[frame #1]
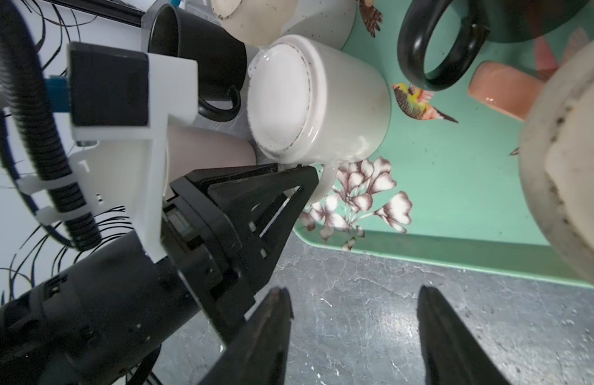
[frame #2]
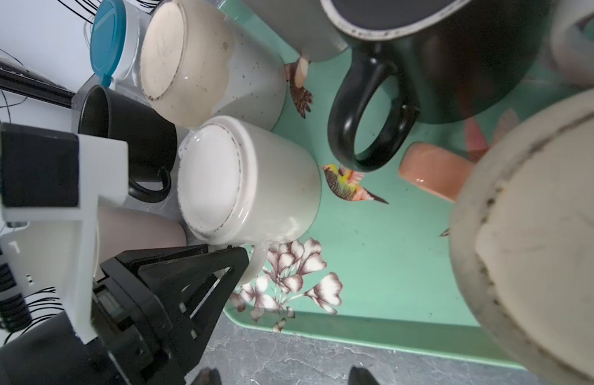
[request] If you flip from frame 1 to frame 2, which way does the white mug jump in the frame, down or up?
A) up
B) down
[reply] B
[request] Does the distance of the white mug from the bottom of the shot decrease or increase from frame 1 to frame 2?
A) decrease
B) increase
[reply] A
